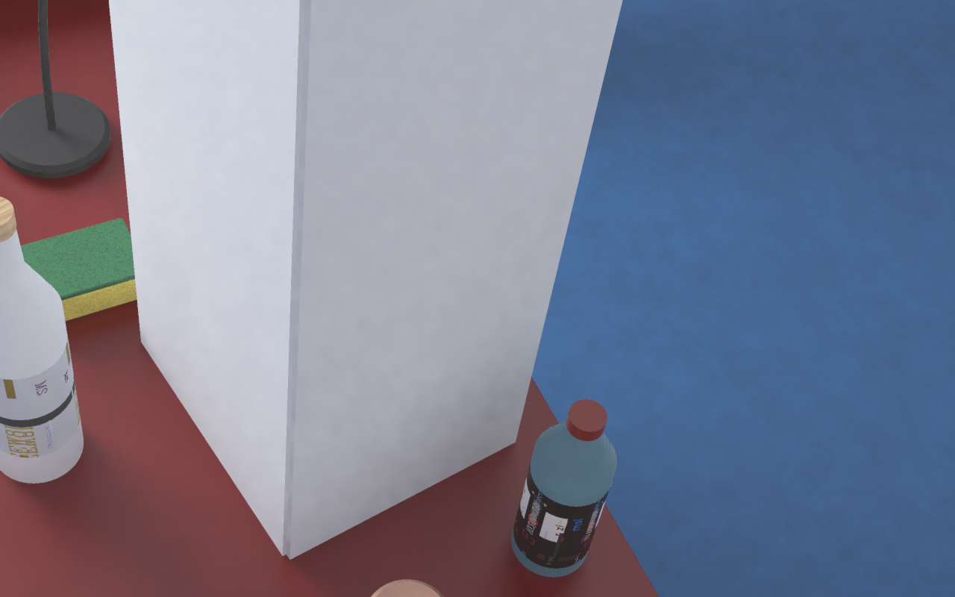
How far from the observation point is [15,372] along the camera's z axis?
1.155m

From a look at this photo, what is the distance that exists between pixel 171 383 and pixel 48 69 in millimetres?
342

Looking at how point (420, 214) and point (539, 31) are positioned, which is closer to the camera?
point (539, 31)

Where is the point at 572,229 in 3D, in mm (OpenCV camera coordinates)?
(172, -125, 2721)

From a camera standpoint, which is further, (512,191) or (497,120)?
(512,191)

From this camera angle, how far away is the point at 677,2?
316.2 cm

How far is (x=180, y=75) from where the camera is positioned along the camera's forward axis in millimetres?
1006

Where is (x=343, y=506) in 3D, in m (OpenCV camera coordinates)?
(-0.111, 0.172, 1.247)

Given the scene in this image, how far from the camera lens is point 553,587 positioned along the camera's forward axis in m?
1.271

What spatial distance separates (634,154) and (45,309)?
185.1 cm

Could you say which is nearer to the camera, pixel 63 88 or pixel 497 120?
pixel 497 120

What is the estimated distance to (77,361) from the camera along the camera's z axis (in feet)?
4.463

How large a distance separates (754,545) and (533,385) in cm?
106.2

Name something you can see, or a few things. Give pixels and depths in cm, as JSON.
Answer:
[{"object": "bottle", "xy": [565, 492], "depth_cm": 117.5}]

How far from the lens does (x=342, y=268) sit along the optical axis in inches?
39.17

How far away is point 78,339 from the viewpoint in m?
1.375

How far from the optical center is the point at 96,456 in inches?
51.21

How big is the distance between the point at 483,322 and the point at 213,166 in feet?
0.838
